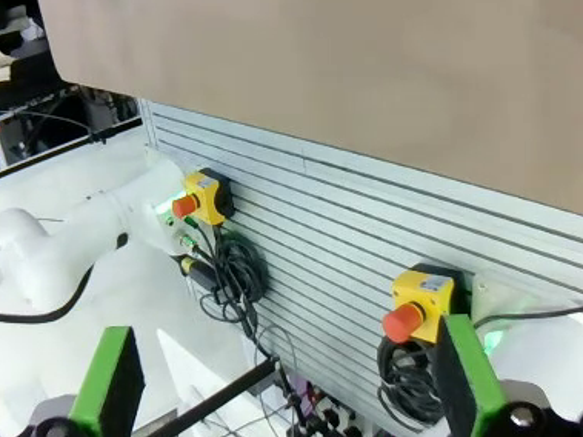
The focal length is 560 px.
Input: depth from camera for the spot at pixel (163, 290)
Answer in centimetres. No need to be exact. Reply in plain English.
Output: That's 160 cm.
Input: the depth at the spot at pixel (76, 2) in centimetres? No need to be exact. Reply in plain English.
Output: About 85 cm.
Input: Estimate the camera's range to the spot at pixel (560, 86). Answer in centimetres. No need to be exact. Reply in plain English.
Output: Roughly 33 cm from the viewpoint.
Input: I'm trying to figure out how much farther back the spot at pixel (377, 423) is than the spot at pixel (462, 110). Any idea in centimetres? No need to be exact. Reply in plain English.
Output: 58 cm farther.
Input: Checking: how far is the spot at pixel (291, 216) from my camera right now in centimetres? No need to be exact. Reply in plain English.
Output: It's 90 cm away.
